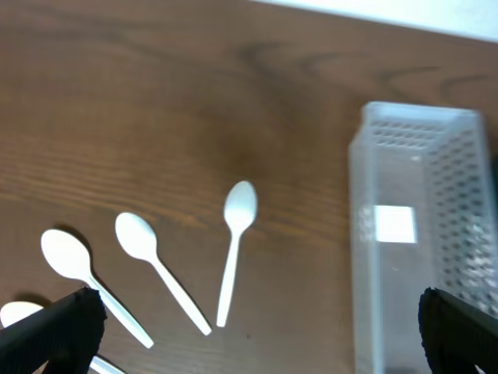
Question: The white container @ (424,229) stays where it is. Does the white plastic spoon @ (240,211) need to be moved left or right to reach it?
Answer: Right.

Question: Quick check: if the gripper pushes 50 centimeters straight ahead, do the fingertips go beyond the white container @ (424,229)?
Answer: Yes.

